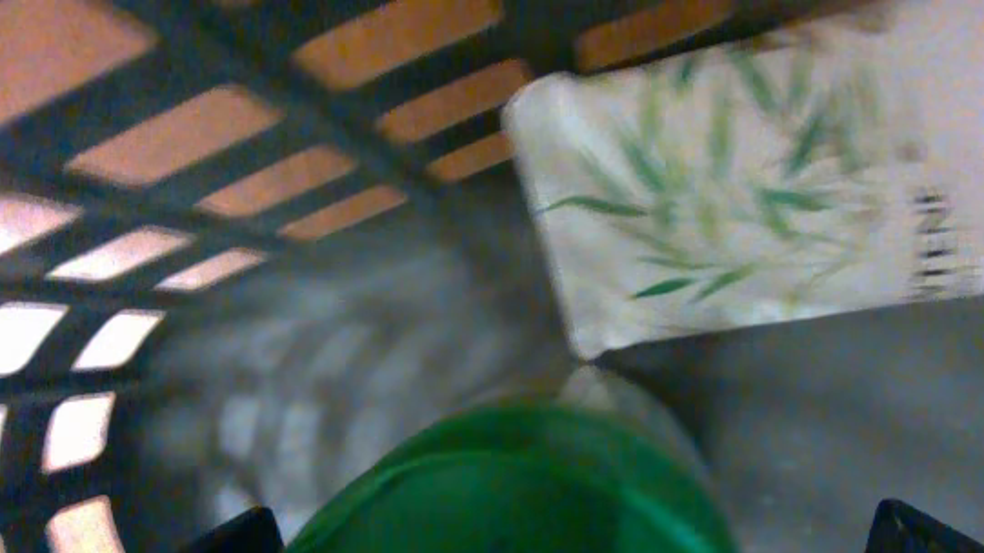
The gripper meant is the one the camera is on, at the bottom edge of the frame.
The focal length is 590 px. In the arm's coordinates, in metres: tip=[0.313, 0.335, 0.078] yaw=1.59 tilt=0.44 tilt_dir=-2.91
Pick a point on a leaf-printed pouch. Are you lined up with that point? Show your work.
Leaf-printed pouch: at (753, 191)
Spot straight below the gripper: (574, 537)
Error right in the picture ≈ 0.028 m
Error up in the picture ≈ 0.055 m
Picture right, in the arm's axes = (cos(yaw), sin(yaw)) = (cos(1.59), sin(1.59)) = (-0.019, 1.000)
Picture up, in the arm's axes = (-sin(yaw), cos(yaw)) = (-1.000, -0.019)
Move = error right × picture right + error up × picture up = 0.028 × (-0.019, 1.000) + 0.055 × (-1.000, -0.019) = (-0.056, 0.027) m
New position = tip + move = (0.313, 0.335) + (-0.056, 0.027) = (0.257, 0.362) m
Distance to move = √((-0.056)² + 0.027²) = 0.062 m
Lined up (within 0.02 m)? 0.062 ≥ 0.02, so no
